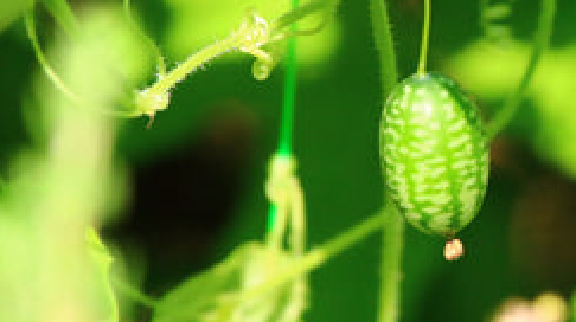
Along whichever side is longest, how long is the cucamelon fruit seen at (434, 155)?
29mm
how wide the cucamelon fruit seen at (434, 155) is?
16mm
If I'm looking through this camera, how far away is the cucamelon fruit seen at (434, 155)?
409mm
